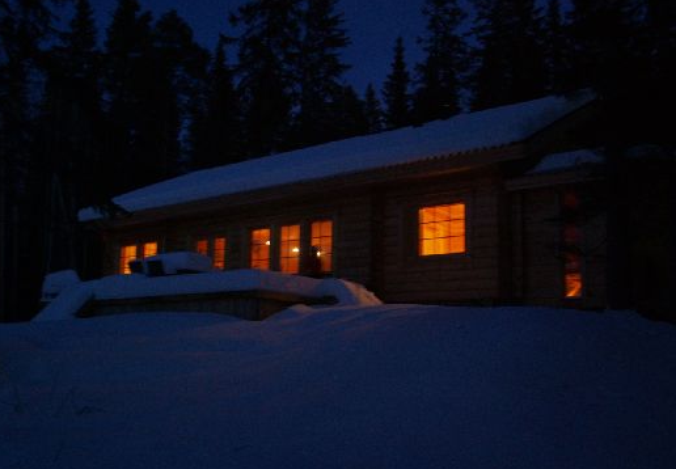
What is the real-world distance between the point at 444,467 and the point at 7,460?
296cm

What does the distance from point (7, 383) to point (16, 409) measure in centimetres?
152

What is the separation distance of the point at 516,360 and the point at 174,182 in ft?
58.8

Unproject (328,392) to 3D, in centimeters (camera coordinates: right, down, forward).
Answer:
(-8, 137, 611)

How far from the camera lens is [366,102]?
5083 centimetres

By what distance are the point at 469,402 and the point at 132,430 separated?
2607 mm

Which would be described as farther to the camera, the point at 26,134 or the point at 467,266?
the point at 467,266

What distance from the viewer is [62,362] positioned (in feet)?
27.7

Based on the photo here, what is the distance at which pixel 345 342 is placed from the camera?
25.7ft

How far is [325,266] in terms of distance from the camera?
15.9 m

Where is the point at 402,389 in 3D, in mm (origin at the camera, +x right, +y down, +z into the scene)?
(544, 1303, 5936)

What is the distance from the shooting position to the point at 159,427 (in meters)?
5.46

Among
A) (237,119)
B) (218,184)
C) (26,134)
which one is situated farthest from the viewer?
(237,119)

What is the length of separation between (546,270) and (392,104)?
100ft

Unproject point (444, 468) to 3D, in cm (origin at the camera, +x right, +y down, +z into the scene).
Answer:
(66, 145, 440)

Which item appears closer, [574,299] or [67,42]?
[67,42]

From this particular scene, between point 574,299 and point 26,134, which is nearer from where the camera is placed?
point 26,134

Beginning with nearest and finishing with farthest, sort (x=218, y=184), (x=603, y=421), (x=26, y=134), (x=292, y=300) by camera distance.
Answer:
(x=603, y=421) → (x=26, y=134) → (x=292, y=300) → (x=218, y=184)

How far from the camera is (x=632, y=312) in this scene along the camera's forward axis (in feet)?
33.0

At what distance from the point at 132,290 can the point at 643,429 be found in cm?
1050

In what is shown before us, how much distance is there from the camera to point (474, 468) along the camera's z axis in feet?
14.4

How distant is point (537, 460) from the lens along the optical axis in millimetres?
4469

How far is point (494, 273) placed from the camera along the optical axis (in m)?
13.1
